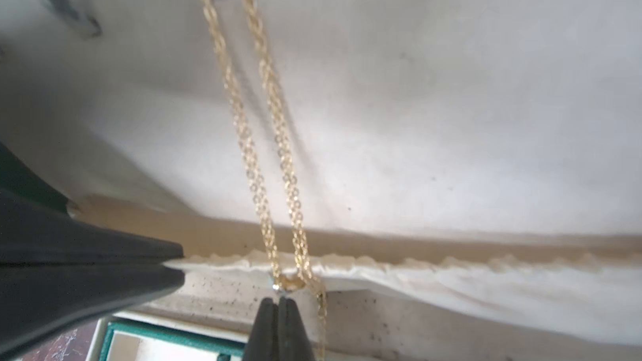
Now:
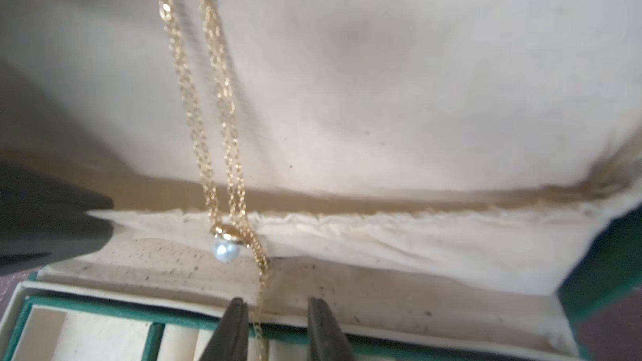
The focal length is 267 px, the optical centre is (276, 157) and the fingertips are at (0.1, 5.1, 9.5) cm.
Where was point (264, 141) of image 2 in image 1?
[322, 187]
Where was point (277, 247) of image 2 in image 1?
[337, 285]
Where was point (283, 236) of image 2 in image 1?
[345, 280]
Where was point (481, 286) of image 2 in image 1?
[577, 336]
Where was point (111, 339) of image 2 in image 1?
out of view
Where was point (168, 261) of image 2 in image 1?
[229, 291]
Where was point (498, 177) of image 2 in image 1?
[593, 222]
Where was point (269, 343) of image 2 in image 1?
out of view
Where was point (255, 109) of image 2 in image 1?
[313, 160]
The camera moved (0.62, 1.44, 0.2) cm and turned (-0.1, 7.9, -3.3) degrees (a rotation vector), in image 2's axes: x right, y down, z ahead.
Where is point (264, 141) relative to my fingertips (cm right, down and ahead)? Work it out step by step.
In image 1: (322, 187)
Lens distortion: small
Corrected for the turn = (322, 187) rotated by (0.1, -7.9, 3.3) degrees = (283, 188)
Shift in y = 188 - 141 = 47 px
Pixels from centre = 188 - 157 = 31 px
Depth = (focal length * move down - pixels from centre * move ahead) / shift = (267 * 1.44 - 31 * 0.2) / 47 = (384.48 - 6.2) / 47 = 378.28 / 47 = 8.0 cm
Right of the camera = (x - centre x) * depth / focal length = (264 - 276) * 8.0 / 267 = -0.4 cm
Down from the camera = (y - centre y) * depth / focal length = (141 - 157) * 8.0 / 267 = -0.5 cm
From the fingertips = (right, down, depth) - fingertips = (-0.4, -0.5, 8.0) - (0.1, 5.1, 9.5) = (-0.5, -5.6, -1.5) cm
Between the fingers? no
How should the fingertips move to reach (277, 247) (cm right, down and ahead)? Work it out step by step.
In image 1: (337, 285)
Lens distortion: small
Corrected for the turn = (337, 285) rotated by (0.1, -7.9, 3.3) degrees = (292, 284)
Shift in y = 284 - 247 = 37 px
Pixels from centre = 284 - 157 = 127 px
Depth = (focal length * move down - pixels from centre * move ahead) / shift = (267 * 1.44 - 127 * 0.2) / 37 = (384.48 - 25.4) / 37 = 359.08 / 37 = 9.7 cm
Right of the camera ~ 0.0 cm
Down from the camera ~ 3.0 cm
From the fingertips = (right, down, depth) - fingertips = (0.0, 3.0, 9.7) - (0.1, 5.1, 9.5) = (-0.1, -2.1, 0.2) cm
Between the fingers? maybe
